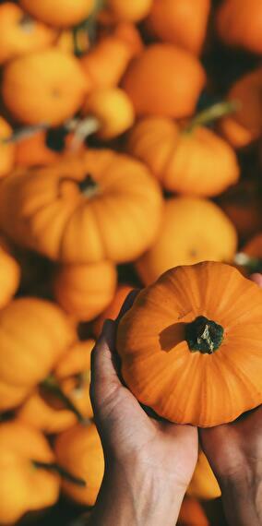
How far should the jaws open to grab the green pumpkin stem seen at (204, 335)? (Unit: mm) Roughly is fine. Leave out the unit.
24
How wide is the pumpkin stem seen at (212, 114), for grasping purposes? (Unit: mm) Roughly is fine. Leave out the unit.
13
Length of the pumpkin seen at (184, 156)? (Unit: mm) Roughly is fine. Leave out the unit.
105
